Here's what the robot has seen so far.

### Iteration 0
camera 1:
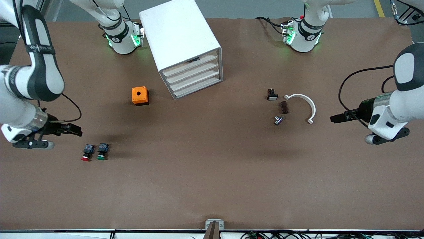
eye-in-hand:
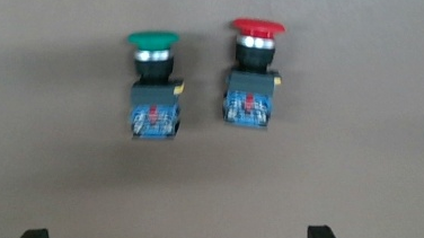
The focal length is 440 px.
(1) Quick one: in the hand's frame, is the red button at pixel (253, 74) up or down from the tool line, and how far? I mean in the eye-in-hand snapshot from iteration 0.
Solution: 1.7 inches up
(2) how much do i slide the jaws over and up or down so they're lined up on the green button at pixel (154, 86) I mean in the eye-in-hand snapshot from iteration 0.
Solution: 1.1 inches left, 1.3 inches up

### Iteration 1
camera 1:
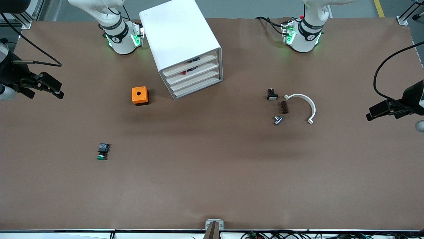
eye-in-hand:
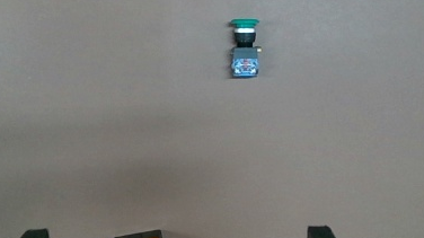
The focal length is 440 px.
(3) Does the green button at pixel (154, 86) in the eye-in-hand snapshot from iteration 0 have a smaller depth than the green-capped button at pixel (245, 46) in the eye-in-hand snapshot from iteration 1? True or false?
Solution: true
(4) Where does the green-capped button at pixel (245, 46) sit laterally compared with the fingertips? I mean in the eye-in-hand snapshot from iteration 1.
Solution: 2.6 inches right
